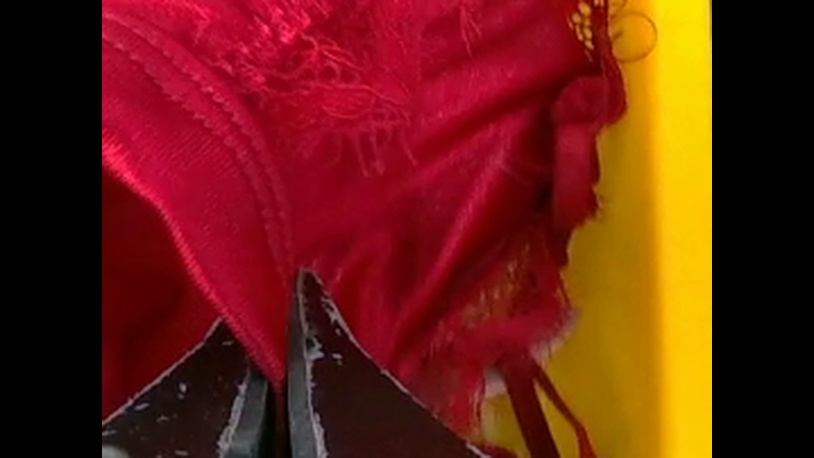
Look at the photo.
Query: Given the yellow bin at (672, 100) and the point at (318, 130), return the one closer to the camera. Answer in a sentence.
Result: The point at (318, 130) is the nearer one.
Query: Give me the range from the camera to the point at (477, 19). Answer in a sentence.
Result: That's 158 millimetres.
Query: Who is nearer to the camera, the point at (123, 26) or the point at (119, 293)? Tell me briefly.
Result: Should be the point at (123, 26).
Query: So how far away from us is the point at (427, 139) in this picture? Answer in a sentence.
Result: It's about 151 millimetres away.
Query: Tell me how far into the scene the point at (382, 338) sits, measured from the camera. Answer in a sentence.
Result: The point at (382, 338) sits about 150 millimetres away.
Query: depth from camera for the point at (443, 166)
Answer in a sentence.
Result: That's 154 millimetres.
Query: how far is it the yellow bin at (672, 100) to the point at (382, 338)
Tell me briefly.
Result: 65 millimetres
